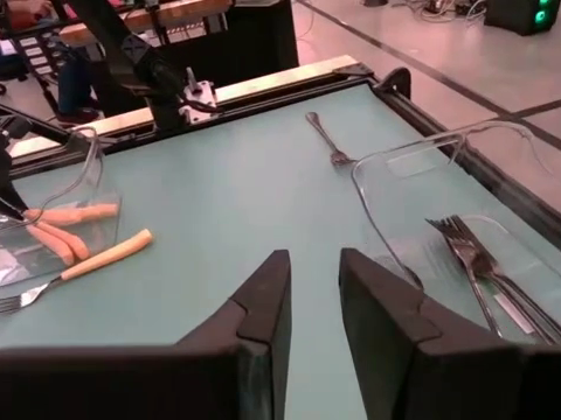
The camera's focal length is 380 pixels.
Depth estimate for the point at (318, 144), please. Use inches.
Around 23.2in.

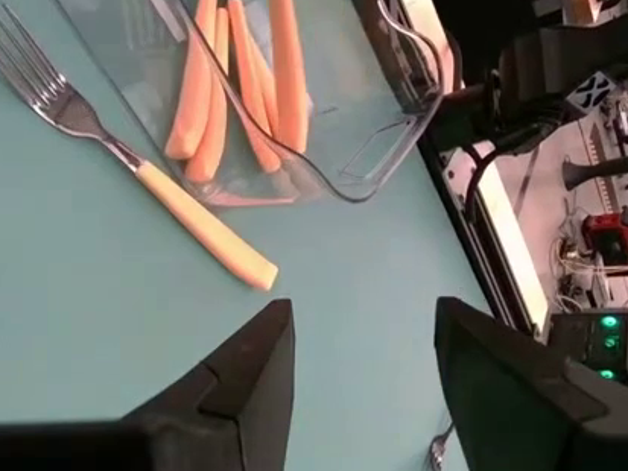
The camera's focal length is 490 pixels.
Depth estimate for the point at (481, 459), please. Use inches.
Around 3.2in.

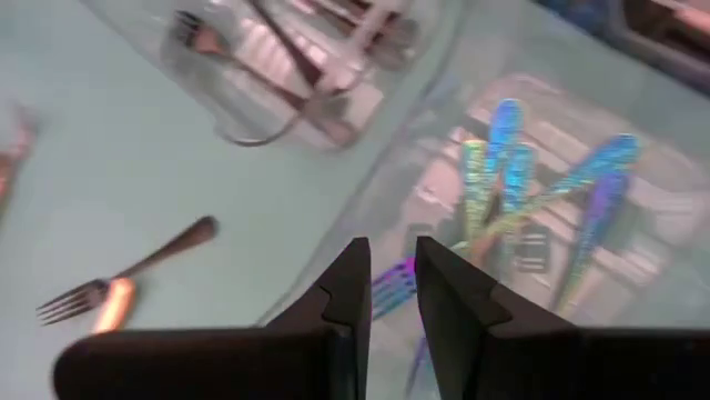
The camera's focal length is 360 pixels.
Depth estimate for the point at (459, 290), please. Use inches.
Around 2.9in.

